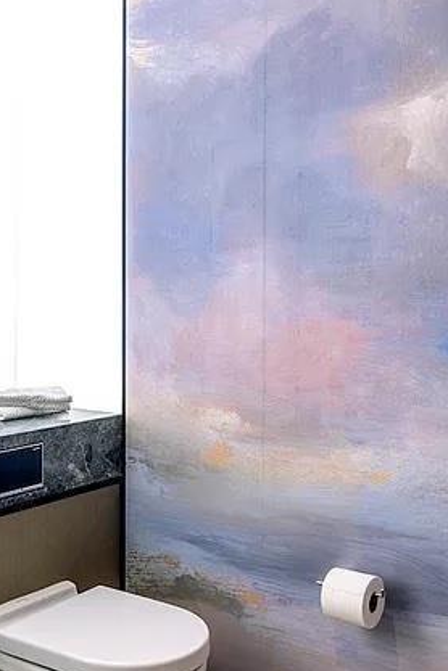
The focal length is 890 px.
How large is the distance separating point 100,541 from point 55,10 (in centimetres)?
153

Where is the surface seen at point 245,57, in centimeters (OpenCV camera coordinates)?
(5, -68, 227)

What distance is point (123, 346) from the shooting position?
8.21ft

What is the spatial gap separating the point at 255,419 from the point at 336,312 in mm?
347

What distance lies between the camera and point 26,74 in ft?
8.72

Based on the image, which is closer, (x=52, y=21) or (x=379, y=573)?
(x=379, y=573)

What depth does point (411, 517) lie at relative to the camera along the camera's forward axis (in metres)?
2.02

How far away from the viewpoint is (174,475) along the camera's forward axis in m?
2.41

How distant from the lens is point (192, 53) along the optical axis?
2365 mm

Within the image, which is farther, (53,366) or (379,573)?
(53,366)

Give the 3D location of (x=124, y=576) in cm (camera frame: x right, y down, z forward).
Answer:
(-29, 70, 252)

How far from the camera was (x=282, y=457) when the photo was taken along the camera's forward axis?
7.27 ft

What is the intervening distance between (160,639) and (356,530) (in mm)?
533

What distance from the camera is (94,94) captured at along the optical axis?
101 inches

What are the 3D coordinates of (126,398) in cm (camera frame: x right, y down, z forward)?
(-28, 18, 250)

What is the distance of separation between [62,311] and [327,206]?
889 millimetres

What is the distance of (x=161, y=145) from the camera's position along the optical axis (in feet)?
7.93

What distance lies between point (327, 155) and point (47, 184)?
2.97 feet

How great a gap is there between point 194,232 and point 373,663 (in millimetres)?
1160

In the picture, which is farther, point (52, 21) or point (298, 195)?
point (52, 21)

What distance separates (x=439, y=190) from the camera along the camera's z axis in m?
1.98
